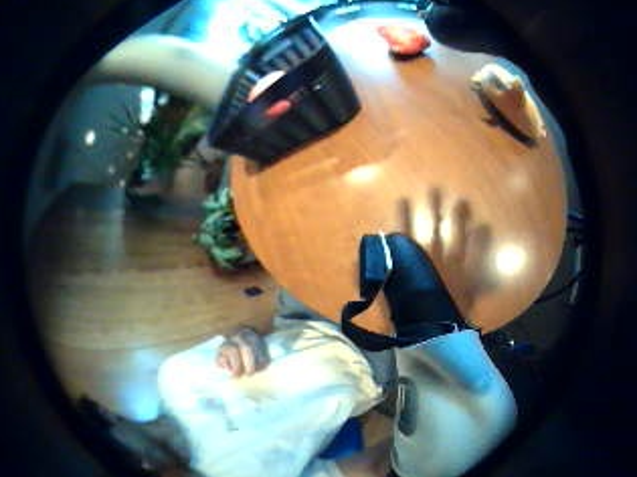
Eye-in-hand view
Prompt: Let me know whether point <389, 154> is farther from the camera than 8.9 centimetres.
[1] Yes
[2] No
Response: 1

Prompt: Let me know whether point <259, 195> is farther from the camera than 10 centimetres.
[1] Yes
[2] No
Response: 1

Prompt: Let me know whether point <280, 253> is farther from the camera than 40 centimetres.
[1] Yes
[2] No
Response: 2

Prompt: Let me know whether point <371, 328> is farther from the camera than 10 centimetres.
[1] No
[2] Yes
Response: 2

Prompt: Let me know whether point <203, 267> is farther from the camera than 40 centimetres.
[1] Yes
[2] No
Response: 1

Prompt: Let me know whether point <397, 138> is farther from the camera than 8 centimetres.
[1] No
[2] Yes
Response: 2

